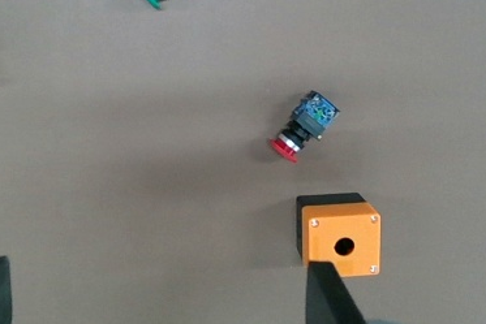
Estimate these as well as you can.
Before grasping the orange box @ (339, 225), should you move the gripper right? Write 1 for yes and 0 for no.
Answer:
1
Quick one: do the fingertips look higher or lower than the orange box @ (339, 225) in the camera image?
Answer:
The fingertips are lower in the camera image.
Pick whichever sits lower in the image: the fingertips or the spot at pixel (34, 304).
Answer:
The spot at pixel (34, 304) is lower in the image.
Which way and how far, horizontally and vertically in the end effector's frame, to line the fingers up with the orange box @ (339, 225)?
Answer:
It's 0.166 metres to the right and 0.129 metres down in the gripper's frame.
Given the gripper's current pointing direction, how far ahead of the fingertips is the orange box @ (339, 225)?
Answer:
Estimated 0.355 metres.
